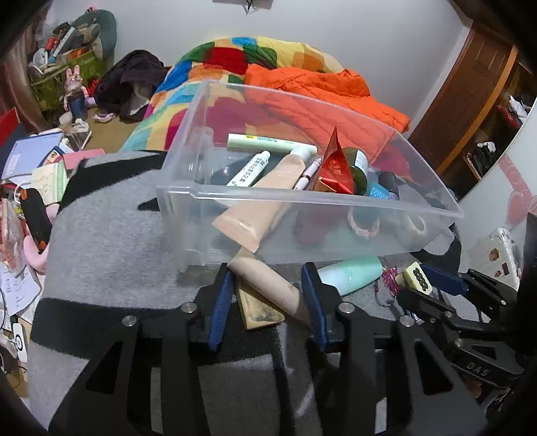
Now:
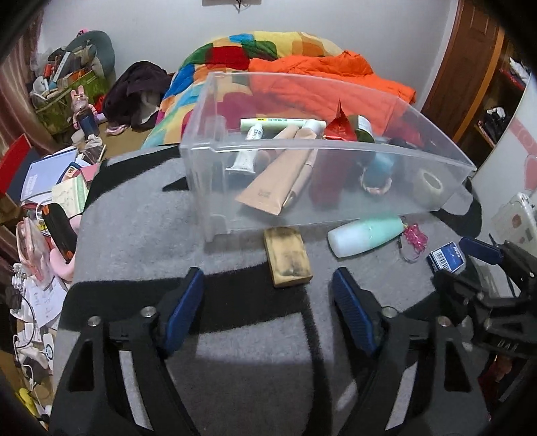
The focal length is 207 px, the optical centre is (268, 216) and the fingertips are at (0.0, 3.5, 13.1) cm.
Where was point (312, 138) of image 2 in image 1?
[302, 164]
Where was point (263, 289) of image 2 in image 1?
[235, 331]
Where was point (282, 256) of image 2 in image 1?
[254, 301]
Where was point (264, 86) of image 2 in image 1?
[258, 96]
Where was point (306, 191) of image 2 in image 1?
[289, 227]
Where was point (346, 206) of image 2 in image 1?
[329, 246]
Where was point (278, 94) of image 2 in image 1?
[271, 106]
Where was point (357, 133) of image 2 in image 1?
[351, 169]
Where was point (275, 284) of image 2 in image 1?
[247, 328]
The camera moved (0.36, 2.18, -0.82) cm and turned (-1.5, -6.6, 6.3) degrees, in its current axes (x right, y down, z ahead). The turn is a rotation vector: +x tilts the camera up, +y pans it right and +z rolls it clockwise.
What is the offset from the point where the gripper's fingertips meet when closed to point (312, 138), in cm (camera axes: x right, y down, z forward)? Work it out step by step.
Match in image 1: (302, 164)
Lens distortion: too large to triangulate
Estimated depth ≈ 19.8 cm
Right of the camera ≈ 4.5 cm
Down from the camera ≈ -8.1 cm
Offset = (right, down, depth) - fingertips = (4.5, -8.1, 19.8) - (0.0, 3.5, 13.1) = (4.5, -11.6, 6.7) cm
Would the fingertips close on that exact spot? no
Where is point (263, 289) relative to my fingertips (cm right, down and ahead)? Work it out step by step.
Match in image 1: (235, 331)
Lens distortion: too large to triangulate
Estimated depth ≈ 12.1 cm
Right of the camera ≈ -0.3 cm
Down from the camera ≈ 4.5 cm
Offset = (right, down, depth) - fingertips = (-0.3, 4.5, 12.1) - (0.0, 3.5, 13.1) = (-0.3, 1.0, -1.0) cm
Would the fingertips close on that exact spot? yes
